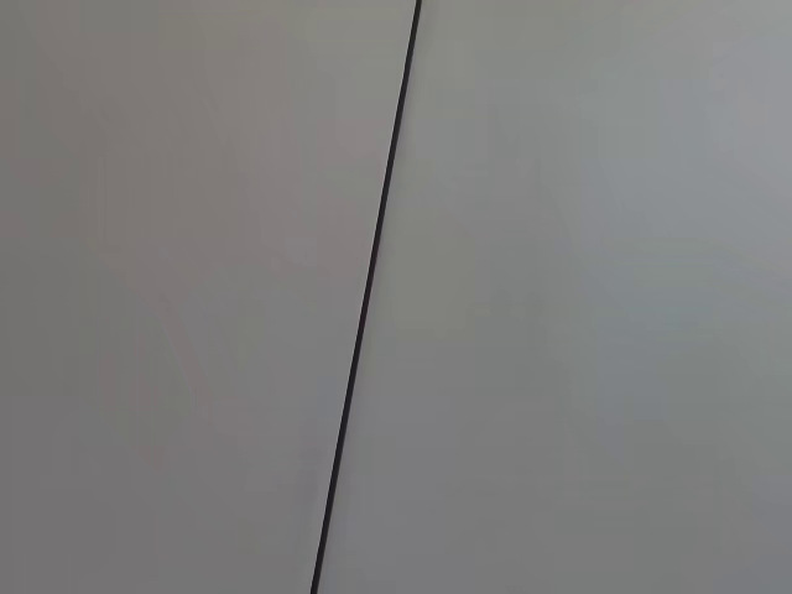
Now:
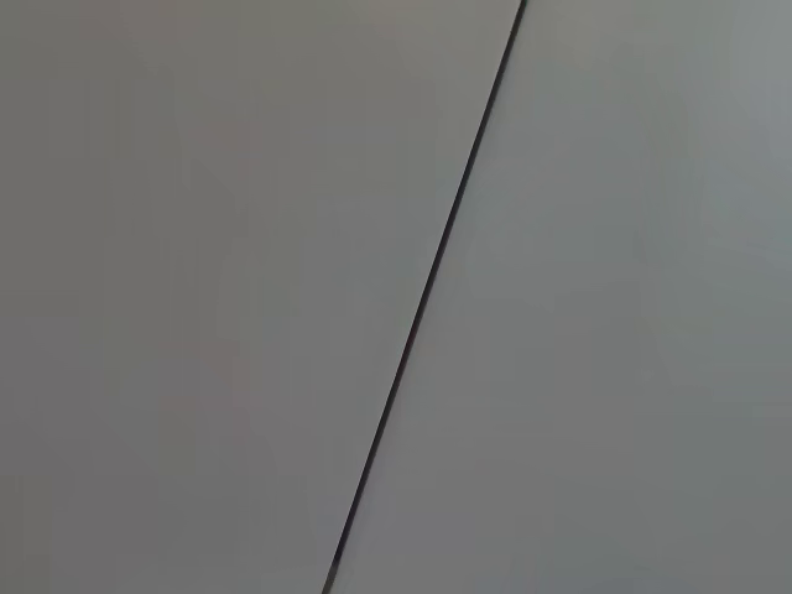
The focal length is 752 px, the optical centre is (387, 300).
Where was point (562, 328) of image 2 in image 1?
[459, 477]
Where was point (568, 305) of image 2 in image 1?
[460, 454]
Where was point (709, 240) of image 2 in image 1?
[571, 375]
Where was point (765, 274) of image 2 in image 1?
[626, 396]
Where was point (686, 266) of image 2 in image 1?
[556, 401]
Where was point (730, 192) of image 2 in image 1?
[579, 331]
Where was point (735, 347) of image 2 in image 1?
[617, 467]
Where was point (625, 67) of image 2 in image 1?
[467, 242]
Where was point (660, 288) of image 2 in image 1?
[538, 425]
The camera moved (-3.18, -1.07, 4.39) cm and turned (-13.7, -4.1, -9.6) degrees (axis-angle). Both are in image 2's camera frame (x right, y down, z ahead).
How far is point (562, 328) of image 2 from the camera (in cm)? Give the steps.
Match in image 1: (459, 477)
Lens distortion: small
Corrected for the turn = (459, 477) rotated by (13.7, 4.1, 9.6) degrees = (496, 309)
Parallax in x = 496 − 562 = -66 px
Pixels from centre = 496 − 387 = 109 px
Depth = (focal length × move right − pixels from centre × move ahead) / parallax = (752 × (-3.18) − 109 × 4.39) / (-66) = (-2391.36 − 478.51) / (-66) = -2869.87 / (-66) = 43.5 cm
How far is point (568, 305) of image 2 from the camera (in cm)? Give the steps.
Match in image 1: (460, 454)
Lens distortion: small
Corrected for the turn = (460, 454) rotated by (13.7, 4.1, 9.6) degrees = (501, 288)
Parallax in x = 501 − 568 = -67 px
Pixels from centre = 501 − 387 = 114 px
Depth = (focal length × move right − pixels from centre × move ahead) / parallax = (752 × (-3.18) − 114 × 4.39) / (-67) = (-2391.36 − 500.46) / (-67) = -2891.82 / (-67) = 43.2 cm
